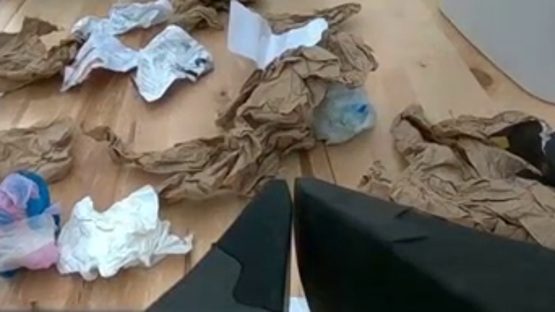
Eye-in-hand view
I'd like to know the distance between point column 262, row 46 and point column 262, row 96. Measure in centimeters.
11 centimeters
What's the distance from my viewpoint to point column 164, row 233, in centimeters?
29 centimeters
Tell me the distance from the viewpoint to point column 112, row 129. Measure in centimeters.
39 centimeters
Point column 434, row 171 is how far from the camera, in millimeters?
289 millimeters
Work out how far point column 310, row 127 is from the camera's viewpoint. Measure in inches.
13 inches
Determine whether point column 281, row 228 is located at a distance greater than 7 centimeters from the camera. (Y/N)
Y
